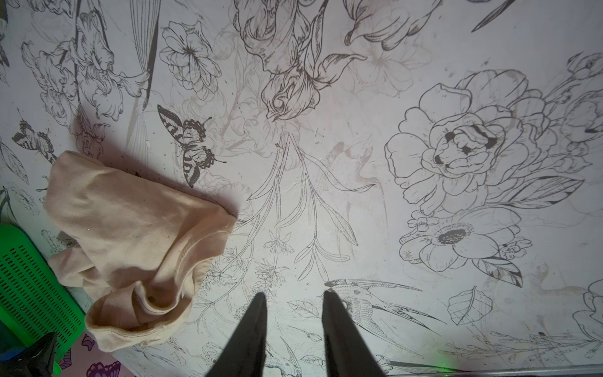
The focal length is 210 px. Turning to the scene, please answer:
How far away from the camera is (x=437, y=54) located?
148 millimetres

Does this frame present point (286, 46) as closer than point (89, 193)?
Yes

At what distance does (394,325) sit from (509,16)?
0.299m

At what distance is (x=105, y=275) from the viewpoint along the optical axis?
27.7 centimetres

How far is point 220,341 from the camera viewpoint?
0.416m

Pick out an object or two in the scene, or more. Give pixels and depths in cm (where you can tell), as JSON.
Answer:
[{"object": "beige t-shirt", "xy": [137, 235], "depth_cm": 24.2}, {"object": "white table", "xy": [375, 182], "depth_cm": 19.8}, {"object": "bright green basket", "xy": [29, 283]}]

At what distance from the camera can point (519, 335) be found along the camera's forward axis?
0.745 ft

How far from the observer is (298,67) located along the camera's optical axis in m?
0.174

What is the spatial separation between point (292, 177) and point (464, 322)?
24.7 cm

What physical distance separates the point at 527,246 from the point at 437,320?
0.400 ft

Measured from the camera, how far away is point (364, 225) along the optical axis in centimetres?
22.0

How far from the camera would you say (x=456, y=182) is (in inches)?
7.07

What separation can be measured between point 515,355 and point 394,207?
0.225 meters

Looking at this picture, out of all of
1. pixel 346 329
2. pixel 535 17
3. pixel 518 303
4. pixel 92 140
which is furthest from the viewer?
pixel 92 140

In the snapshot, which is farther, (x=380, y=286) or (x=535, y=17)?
(x=380, y=286)

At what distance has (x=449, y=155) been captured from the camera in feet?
0.565

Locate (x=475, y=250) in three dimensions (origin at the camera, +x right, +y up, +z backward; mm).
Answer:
(170, -58, -200)

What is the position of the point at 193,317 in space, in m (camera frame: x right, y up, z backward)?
(-0.196, -0.234, -0.402)
